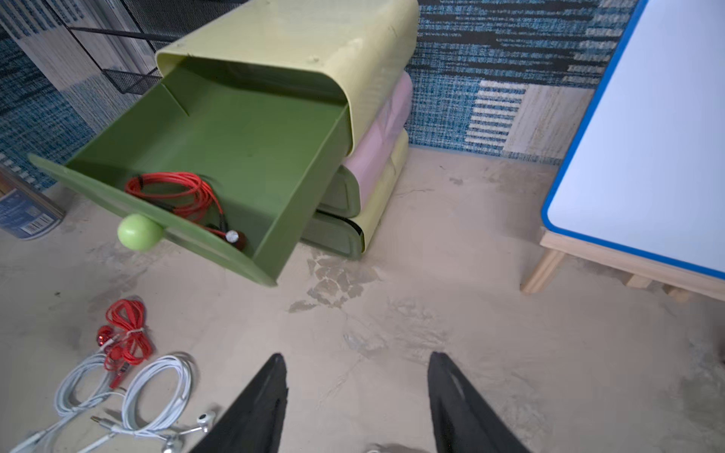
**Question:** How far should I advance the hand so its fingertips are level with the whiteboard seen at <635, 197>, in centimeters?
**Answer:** Along the tool axis, the whiteboard seen at <635, 197> sits beyond the tool tip by 14.5 centimeters.

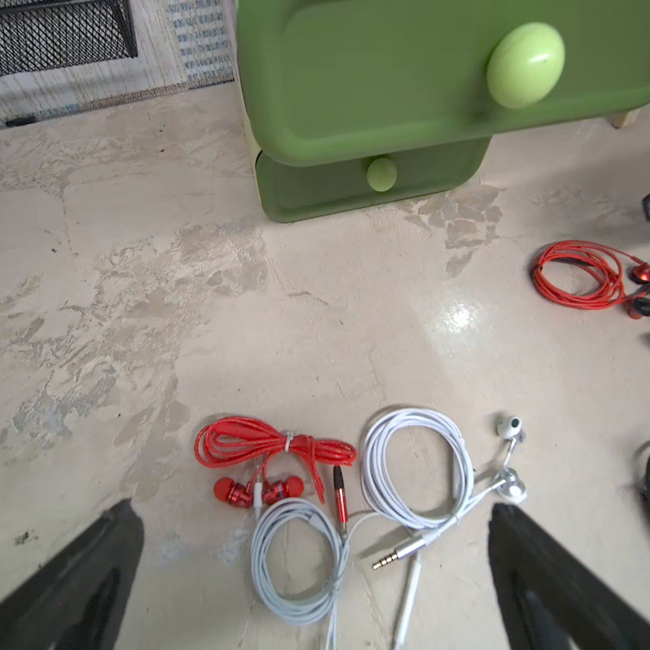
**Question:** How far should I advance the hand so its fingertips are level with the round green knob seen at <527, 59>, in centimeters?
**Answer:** Along the tool axis, the round green knob seen at <527, 59> sits beyond the tool tip by 8.0 centimeters.

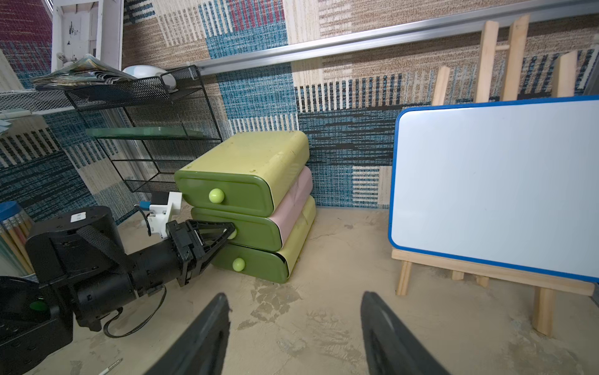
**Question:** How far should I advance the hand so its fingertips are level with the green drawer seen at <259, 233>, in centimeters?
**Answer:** Along the tool axis, the green drawer seen at <259, 233> sits beyond the tool tip by 24.1 centimeters.

